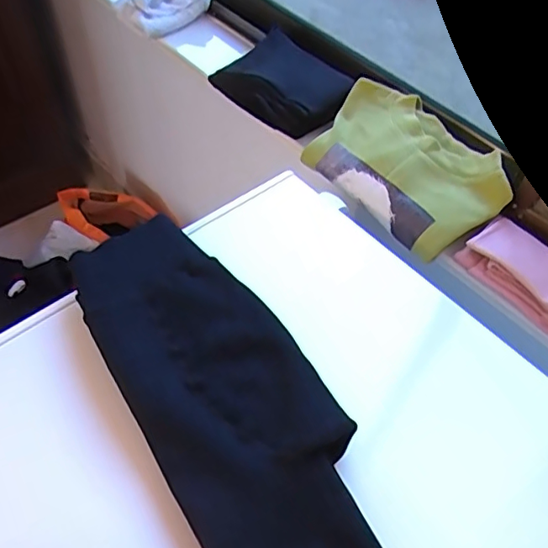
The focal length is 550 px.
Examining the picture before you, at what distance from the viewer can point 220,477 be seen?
1.642ft

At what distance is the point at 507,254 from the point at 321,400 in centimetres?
36.5

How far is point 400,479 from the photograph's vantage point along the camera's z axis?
1343 millimetres

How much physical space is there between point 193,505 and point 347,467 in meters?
0.925

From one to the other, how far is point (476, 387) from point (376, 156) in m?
0.723

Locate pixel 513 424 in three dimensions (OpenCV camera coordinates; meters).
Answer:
(0.548, 0.342, 1.247)

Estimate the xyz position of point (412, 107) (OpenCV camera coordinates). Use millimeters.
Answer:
(215, -259, 849)

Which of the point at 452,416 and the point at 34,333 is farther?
the point at 452,416

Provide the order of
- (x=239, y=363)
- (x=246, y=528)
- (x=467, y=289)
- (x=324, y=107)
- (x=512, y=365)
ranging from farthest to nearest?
(x=512, y=365) → (x=324, y=107) → (x=467, y=289) → (x=239, y=363) → (x=246, y=528)

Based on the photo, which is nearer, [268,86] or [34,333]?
[34,333]

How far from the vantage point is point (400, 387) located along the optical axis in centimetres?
127.6

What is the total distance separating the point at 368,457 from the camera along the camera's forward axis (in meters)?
1.357

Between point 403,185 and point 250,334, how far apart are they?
1.129 feet

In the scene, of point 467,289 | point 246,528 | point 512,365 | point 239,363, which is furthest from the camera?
point 512,365

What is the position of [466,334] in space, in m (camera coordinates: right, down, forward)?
(0.440, 0.139, 1.245)

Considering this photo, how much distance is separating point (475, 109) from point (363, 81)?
208.4 cm

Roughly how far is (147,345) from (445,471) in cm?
99.5

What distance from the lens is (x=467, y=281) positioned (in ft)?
2.473

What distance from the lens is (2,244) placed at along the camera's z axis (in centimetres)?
174.2

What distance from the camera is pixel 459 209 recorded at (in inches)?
30.04

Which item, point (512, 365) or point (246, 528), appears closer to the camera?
point (246, 528)

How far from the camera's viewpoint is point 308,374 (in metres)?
0.558

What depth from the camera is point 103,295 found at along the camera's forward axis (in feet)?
1.989
